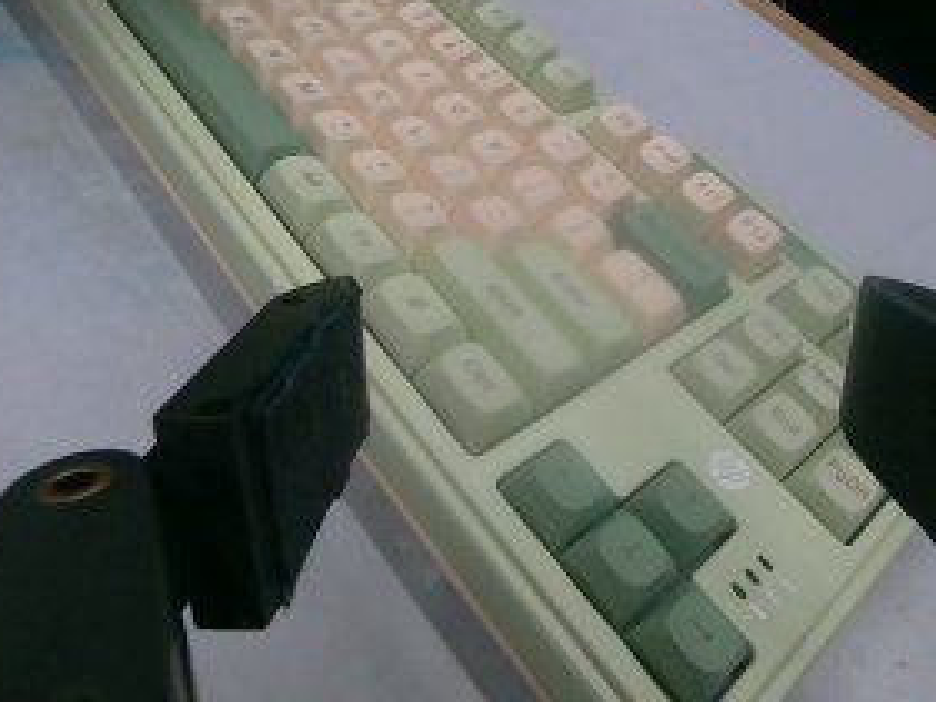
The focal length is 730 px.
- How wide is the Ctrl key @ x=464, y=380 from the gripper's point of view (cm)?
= 2
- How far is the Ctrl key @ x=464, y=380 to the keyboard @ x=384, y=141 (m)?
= 0.09
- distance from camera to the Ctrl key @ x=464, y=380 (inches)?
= 6
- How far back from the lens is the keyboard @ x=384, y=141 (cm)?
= 21
